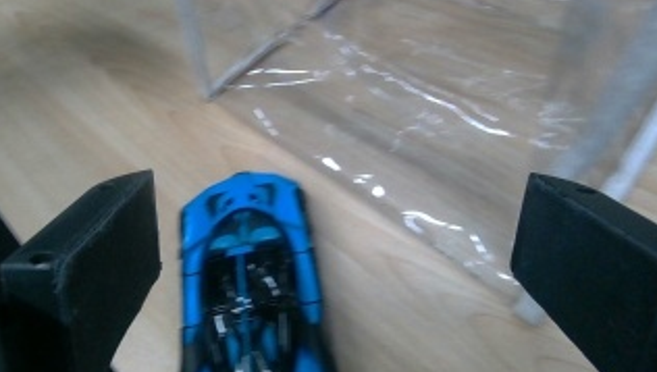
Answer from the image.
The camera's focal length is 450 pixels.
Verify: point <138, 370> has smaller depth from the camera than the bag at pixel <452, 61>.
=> yes
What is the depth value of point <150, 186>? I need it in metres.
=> approximately 0.090 m
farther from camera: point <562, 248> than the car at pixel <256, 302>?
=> no
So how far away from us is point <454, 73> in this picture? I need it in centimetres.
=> approximately 31.1 cm
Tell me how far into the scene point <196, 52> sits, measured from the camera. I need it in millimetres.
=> approximately 289 mm
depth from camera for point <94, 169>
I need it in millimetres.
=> approximately 290 mm
